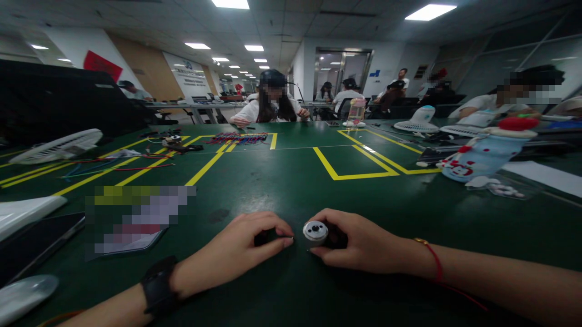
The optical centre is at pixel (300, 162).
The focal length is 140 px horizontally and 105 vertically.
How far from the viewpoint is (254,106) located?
1126mm

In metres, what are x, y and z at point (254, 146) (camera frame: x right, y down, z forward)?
(-0.199, -0.089, 0.606)

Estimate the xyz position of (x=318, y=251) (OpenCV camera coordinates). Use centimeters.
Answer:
(2.2, 15.2, 17.9)

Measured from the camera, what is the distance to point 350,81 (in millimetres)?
2311

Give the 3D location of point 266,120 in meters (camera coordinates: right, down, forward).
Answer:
(-0.282, -0.453, 1.127)

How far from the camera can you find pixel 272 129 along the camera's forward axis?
3.801 ft

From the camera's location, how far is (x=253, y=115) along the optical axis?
113.8cm

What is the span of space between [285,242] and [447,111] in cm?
247.6

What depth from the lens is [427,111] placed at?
77.2 cm

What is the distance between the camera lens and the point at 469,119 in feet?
2.301

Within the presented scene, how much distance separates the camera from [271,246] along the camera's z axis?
0.183m

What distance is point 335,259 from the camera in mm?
165

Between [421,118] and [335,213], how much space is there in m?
0.962

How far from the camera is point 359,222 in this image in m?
0.184

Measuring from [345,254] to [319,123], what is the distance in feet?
3.290
